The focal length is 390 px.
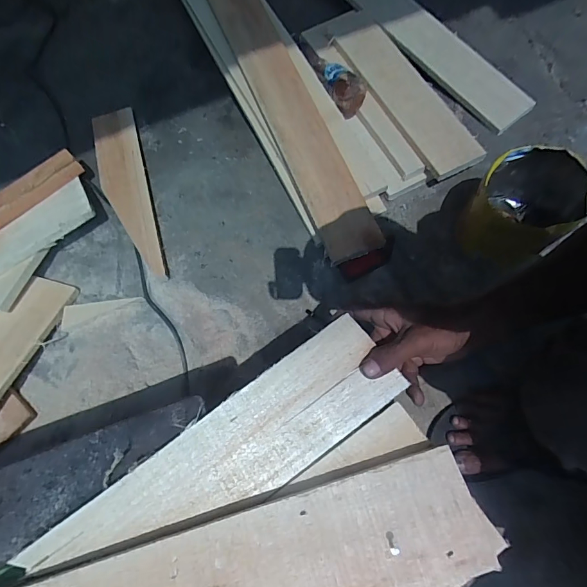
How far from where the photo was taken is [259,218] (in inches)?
30.17

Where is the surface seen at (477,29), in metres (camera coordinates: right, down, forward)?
(0.381, -0.548, 0.803)

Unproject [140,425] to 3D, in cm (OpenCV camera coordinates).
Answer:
(-16.6, 14.4, 42.2)

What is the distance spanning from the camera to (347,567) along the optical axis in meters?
0.33

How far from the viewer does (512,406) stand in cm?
56.6

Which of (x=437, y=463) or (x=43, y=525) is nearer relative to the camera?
(x=437, y=463)

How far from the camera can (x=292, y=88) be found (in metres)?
0.74

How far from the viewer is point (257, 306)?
0.71 m

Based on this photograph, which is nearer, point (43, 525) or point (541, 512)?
point (43, 525)

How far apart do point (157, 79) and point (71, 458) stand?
85.0 cm

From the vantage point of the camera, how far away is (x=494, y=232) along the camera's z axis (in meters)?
0.67

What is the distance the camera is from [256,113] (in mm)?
757

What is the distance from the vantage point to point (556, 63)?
77.4 cm

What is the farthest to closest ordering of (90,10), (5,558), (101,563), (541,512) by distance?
(90,10), (541,512), (5,558), (101,563)

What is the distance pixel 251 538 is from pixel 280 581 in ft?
0.13

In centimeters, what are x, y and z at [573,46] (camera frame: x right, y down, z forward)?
(55.9, -49.3, 77.4)

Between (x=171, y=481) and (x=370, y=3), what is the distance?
95.0cm

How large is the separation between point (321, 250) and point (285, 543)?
48.9cm

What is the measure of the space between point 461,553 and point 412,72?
0.79 meters

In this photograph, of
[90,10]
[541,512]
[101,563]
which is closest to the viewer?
[101,563]

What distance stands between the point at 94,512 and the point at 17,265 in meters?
0.55

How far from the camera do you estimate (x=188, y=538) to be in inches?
13.54

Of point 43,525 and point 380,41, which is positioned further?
point 380,41
